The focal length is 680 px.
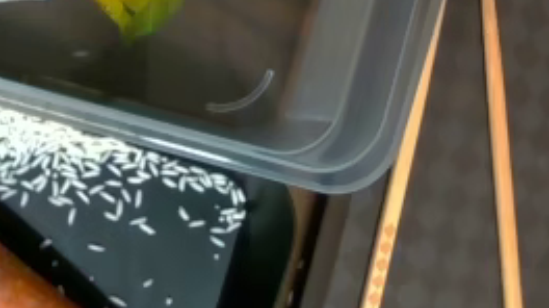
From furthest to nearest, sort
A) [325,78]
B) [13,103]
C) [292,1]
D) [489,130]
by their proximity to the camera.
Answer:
[489,130]
[292,1]
[325,78]
[13,103]

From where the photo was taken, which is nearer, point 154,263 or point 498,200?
point 154,263

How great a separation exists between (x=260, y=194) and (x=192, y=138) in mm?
108

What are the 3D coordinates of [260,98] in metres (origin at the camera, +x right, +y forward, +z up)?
(-0.006, 0.277, 0.023)

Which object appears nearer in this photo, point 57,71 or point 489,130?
point 57,71

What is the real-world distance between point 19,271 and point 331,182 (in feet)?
0.401

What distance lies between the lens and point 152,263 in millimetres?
269

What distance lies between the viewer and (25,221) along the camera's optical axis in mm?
257

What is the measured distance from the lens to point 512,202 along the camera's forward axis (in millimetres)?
306

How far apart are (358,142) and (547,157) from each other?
15.6 cm

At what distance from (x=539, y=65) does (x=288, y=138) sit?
0.146 meters

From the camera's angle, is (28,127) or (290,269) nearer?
(28,127)

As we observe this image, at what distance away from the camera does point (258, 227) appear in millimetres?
280

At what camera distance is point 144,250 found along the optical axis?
0.268m

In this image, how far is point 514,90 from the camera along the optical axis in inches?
11.97

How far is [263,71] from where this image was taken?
10.90 inches

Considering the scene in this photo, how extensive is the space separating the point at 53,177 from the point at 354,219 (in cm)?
12.3

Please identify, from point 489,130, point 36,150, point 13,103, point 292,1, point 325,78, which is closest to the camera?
point 13,103

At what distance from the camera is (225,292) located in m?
0.277

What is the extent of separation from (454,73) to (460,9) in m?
0.029

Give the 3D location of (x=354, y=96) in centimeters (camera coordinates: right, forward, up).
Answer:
(2.4, 20.2, 1.7)

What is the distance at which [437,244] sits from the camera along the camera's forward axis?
0.299 m

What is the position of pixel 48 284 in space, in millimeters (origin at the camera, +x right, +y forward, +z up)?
(-82, 248, -46)
